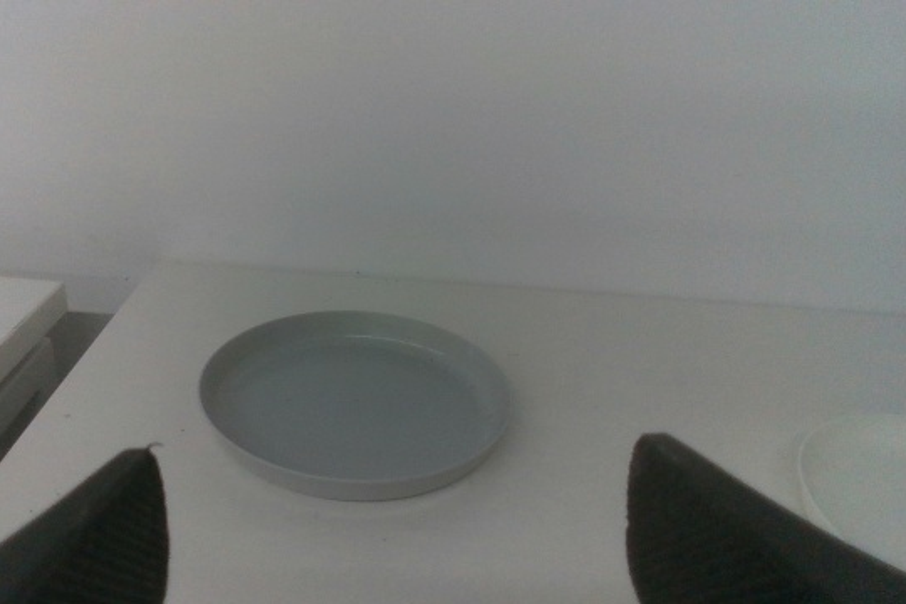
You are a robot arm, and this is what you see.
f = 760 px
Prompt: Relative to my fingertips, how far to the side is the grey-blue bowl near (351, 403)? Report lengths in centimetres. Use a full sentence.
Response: The left/right gap between the gripper fingers and the grey-blue bowl near (351, 403) measures 1.6 cm to the left.

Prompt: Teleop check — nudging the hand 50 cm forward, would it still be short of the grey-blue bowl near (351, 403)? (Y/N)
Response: N

